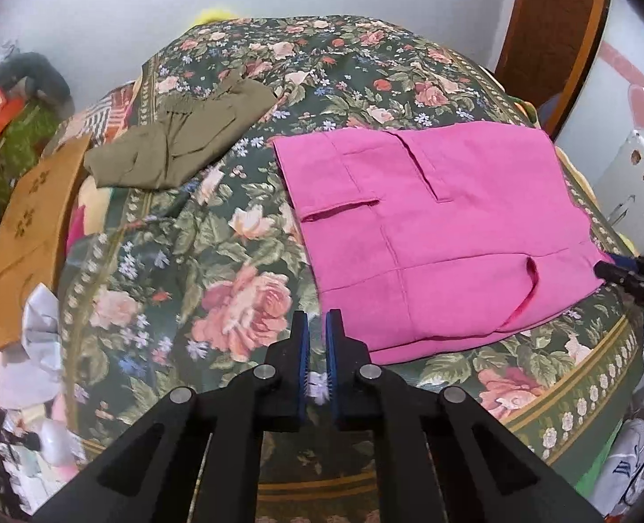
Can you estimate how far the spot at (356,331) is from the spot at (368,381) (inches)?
approx 2.0 inches
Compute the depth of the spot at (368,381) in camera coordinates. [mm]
75 millimetres or so.
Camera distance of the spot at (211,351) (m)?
Its depth is about 0.138 metres.
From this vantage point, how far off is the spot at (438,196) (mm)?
173 millimetres.
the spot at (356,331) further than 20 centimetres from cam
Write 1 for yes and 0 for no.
0
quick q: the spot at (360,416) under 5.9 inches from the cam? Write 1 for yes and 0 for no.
1
